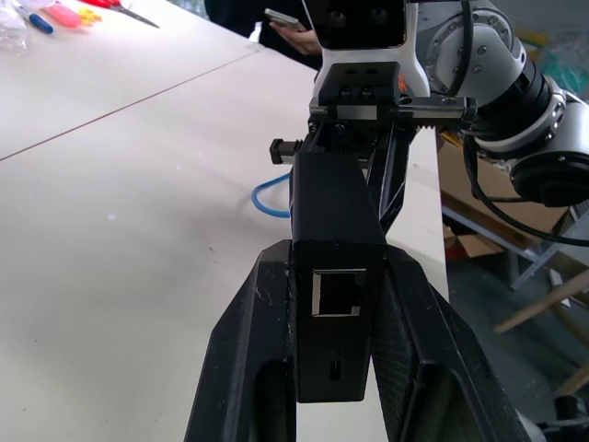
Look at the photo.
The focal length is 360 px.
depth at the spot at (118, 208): 25.6 cm.
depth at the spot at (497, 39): 21.7 cm.
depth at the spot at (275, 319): 6.4 cm.
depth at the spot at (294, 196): 9.8 cm.
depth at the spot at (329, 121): 16.3 cm.
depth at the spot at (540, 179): 26.8 cm.
